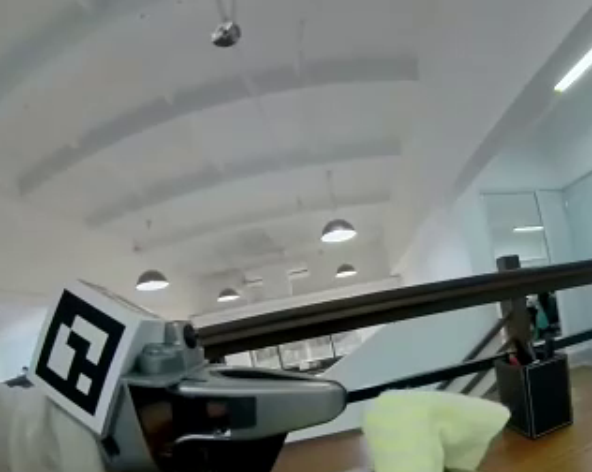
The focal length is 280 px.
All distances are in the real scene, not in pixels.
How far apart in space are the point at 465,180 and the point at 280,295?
527.0cm

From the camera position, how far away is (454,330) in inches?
79.72

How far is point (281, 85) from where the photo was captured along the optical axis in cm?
345.1

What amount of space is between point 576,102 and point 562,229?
5.764ft

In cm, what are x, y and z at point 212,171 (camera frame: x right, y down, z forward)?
(-129.6, -100.7, 480.1)

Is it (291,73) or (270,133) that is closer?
(291,73)

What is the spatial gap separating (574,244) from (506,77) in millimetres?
2890

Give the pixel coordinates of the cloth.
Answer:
(422, 427)

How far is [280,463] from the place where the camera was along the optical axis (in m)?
0.452

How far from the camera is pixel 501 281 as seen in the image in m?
0.612

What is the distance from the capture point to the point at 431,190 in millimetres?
3336

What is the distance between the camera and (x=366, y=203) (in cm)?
585.4

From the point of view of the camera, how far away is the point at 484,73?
6.001 feet

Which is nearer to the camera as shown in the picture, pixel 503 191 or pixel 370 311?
pixel 370 311

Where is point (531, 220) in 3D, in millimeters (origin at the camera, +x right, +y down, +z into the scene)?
(3096, -439, 3080)

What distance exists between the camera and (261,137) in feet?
13.963

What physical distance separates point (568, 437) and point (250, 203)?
574.1 centimetres

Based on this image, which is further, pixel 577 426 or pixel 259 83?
pixel 259 83
